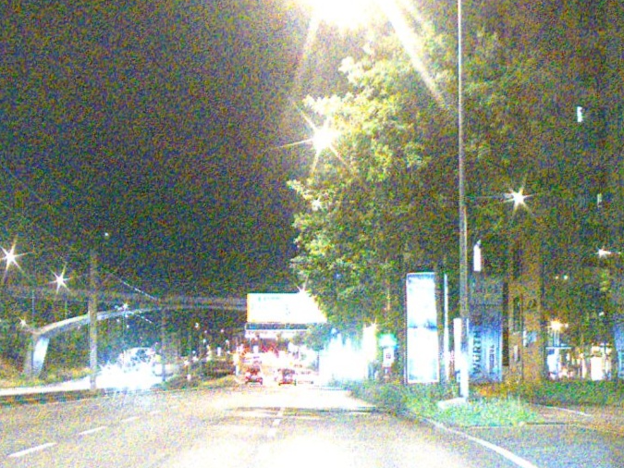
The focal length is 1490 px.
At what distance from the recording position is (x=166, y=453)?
66.6ft

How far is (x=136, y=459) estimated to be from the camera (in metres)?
19.5

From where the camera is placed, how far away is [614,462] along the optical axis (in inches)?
680

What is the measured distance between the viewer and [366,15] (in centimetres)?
4140

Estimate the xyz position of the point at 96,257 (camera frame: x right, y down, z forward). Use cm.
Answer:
(-1114, 118, 7823)

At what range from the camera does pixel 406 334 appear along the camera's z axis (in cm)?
5790

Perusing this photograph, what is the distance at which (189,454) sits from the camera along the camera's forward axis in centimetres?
2064

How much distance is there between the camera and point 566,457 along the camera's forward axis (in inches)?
733

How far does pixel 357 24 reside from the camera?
4104 cm

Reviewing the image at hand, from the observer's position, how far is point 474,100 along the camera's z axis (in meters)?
42.7
